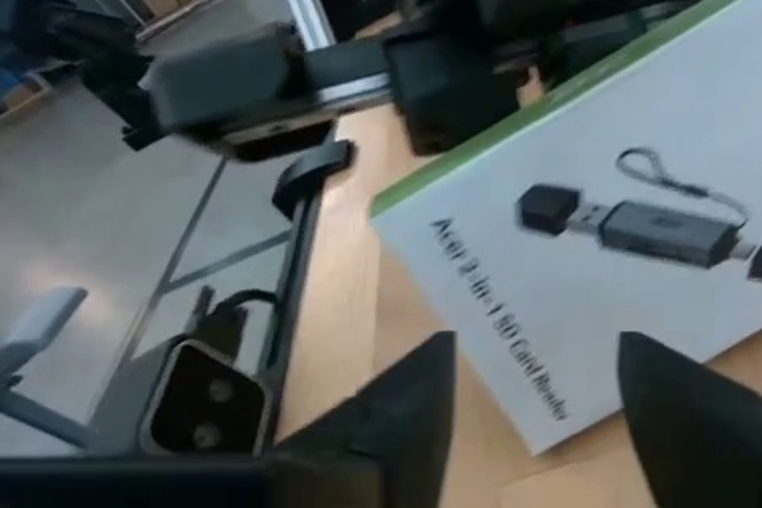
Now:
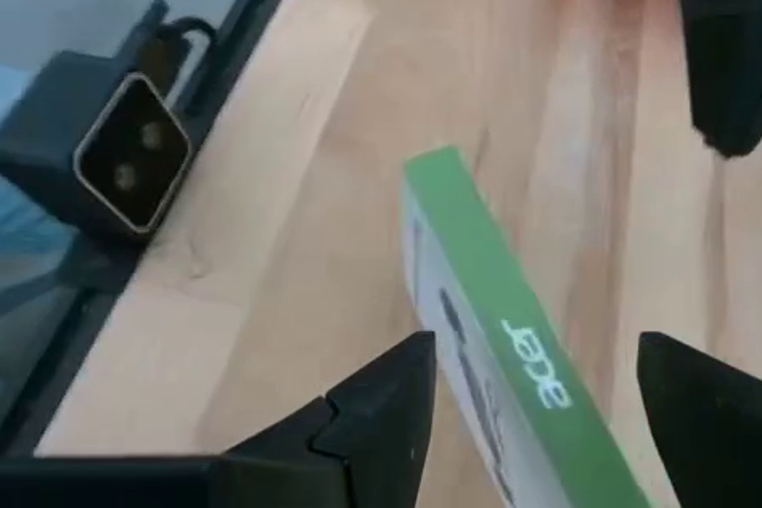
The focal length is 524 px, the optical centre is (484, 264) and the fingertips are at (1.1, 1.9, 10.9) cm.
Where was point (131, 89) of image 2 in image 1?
[181, 354]
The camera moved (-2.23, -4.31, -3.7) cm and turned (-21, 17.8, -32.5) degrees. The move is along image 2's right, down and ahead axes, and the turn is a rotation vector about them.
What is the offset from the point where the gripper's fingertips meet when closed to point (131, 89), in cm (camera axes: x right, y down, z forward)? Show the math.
Same point in image 1: (181, 354)
Lens distortion: small
Without the rotation = (181, 354) rotated by (21, -17.8, 32.5) degrees = (-64, -141)
Disparity in y = -141 − 89 = -230 px
Pixels from centre = -141 − 264 = -405 px
Depth = (focal length × move down − pixels from centre × move ahead) ÷ disparity = (524 × (-4.31) − (-405) × (-3.7)) ÷ (-230) = (-2258.44 − 1498.5) ÷ (-230) = -3756.94 ÷ (-230) = 16.3 cm
Right of the camera = (x − centre x) × depth ÷ focal length = (131 − 484) × 16.3 ÷ 524 = -11.0 cm
Down from the camera = (y − centre y) × depth ÷ focal length = (89 − 264) × 16.3 ÷ 524 = -5.4 cm
From the fingertips = (right, down, depth) − fingertips = (-11.0, -5.4, 16.3) − (1.1, 1.9, 10.9) = (-12.1, -7.3, 5.4) cm
Between the fingers? no
